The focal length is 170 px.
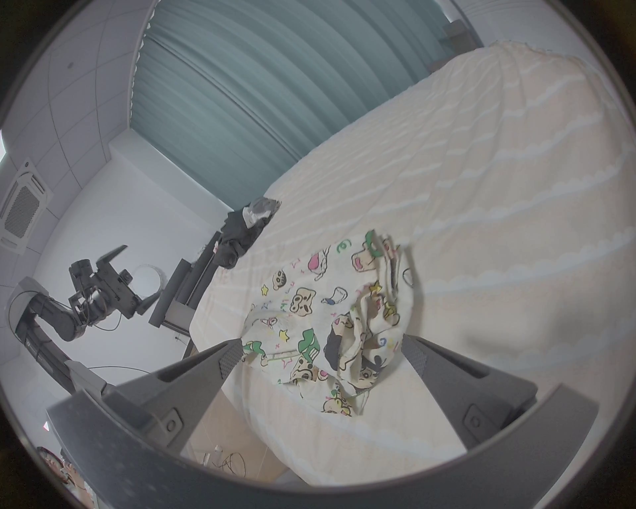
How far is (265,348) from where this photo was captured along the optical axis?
0.779ft

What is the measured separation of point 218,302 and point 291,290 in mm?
593

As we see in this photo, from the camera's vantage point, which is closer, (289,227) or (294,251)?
(294,251)

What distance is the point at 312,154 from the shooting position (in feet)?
3.569

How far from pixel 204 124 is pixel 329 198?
2084 millimetres

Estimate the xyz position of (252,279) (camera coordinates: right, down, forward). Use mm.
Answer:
(-210, 79, 533)

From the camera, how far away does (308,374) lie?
0.536ft

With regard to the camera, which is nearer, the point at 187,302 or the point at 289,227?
the point at 289,227

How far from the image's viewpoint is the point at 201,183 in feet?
7.579

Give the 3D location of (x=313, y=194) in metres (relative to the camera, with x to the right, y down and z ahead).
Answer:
(-0.012, -0.213, 0.583)

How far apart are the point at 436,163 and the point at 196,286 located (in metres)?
2.772

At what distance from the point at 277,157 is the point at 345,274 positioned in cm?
188.1

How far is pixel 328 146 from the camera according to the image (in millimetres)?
930

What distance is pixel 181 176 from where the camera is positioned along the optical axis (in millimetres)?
2130

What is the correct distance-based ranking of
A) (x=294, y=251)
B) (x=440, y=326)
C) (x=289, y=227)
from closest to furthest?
1. (x=440, y=326)
2. (x=294, y=251)
3. (x=289, y=227)

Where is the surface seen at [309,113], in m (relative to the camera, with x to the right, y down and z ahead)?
(-0.069, -1.212, 1.221)

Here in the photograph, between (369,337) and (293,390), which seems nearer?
(369,337)

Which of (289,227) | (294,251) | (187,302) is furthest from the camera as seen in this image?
(187,302)

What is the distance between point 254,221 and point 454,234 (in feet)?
2.653

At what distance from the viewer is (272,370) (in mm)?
219

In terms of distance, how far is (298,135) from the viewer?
1424 mm

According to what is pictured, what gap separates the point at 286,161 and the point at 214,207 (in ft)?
5.180

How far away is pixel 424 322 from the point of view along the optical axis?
14.8 cm
